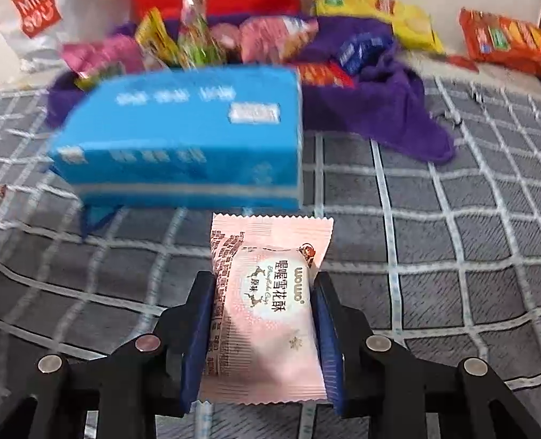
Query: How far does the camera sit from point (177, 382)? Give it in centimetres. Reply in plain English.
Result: The camera sees point (177, 382) at a depth of 7.0 centimetres.
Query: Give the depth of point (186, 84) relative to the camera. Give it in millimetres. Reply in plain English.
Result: Seen from the camera, point (186, 84) lies at a depth of 193 millimetres.
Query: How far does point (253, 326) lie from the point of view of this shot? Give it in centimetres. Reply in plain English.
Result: Point (253, 326) is at a depth of 10.1 centimetres.
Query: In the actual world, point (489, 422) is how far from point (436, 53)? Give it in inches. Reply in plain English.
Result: The direct distance between point (489, 422) and point (436, 53) works out to 17.4 inches.
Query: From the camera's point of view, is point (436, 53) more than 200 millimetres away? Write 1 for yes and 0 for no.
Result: 1
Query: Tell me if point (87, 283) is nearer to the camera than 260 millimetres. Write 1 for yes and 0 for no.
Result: 1
